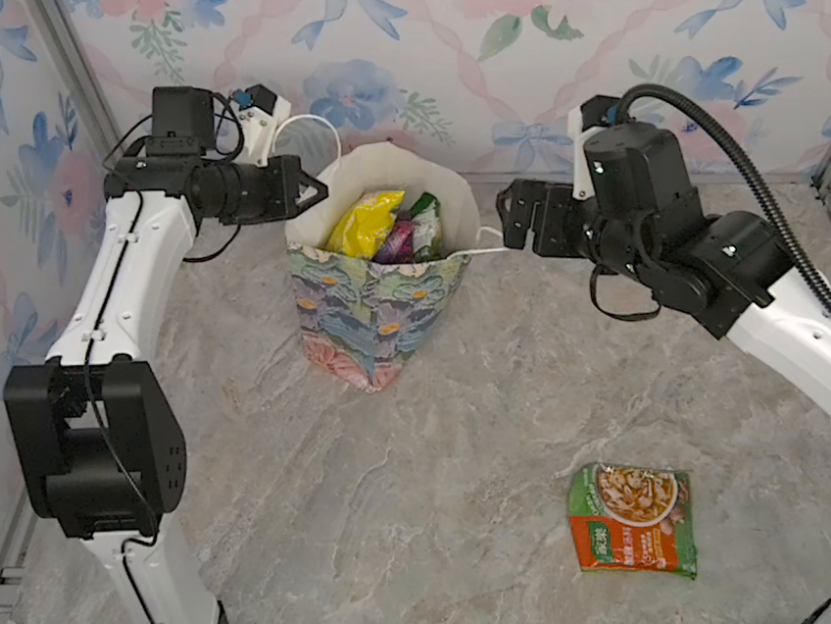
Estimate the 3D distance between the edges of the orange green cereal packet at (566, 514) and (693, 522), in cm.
14.7
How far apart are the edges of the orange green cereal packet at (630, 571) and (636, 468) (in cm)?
11.8
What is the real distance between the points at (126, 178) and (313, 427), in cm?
44.5
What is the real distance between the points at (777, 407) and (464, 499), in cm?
43.5
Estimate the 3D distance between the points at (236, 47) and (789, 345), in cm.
87.4
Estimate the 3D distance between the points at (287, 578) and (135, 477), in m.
0.40
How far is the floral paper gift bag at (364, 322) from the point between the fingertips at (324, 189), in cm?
16.5
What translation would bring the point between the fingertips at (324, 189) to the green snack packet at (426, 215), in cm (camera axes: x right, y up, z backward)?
12.1, -2.7, -6.7
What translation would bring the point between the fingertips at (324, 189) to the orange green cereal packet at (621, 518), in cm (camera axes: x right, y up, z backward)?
35.3, -38.9, 0.6
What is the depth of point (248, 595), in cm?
82.1
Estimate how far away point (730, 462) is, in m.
0.92
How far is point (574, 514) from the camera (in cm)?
87.4
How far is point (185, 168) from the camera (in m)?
0.64
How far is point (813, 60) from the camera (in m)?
1.10
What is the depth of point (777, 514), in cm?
88.1
